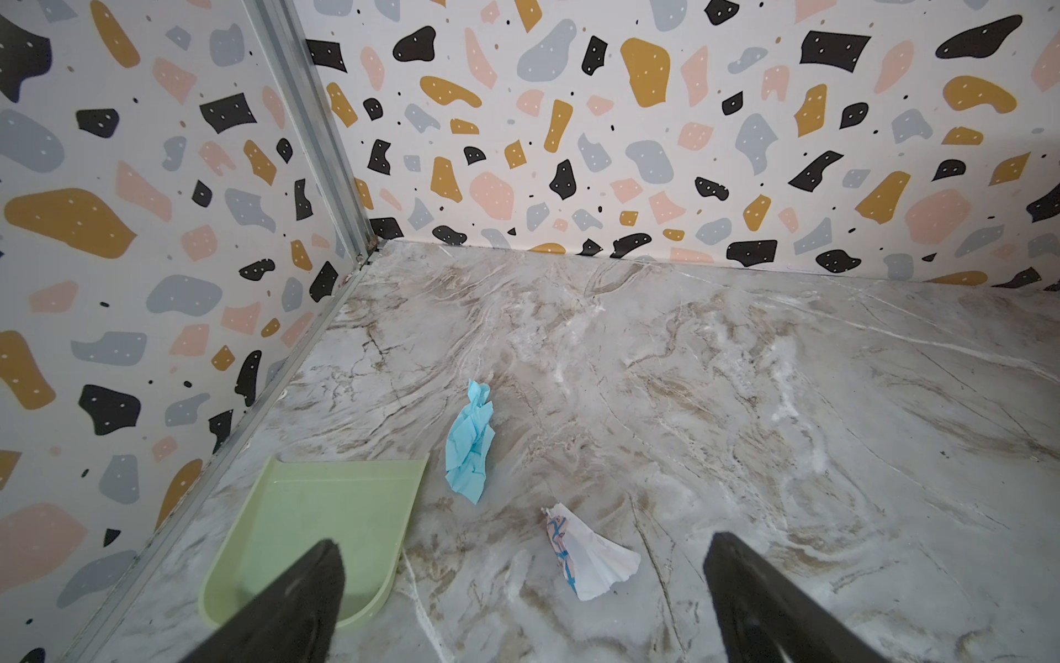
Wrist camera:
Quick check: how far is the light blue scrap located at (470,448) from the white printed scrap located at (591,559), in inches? It comes to 5 in.
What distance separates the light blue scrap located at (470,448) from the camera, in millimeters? Around 298 mm.
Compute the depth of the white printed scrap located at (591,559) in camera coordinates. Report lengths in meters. The white printed scrap located at (591,559) sits about 0.25 m away.
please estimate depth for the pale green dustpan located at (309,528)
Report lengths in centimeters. The depth is 27 cm.
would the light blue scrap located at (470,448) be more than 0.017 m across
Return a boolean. True
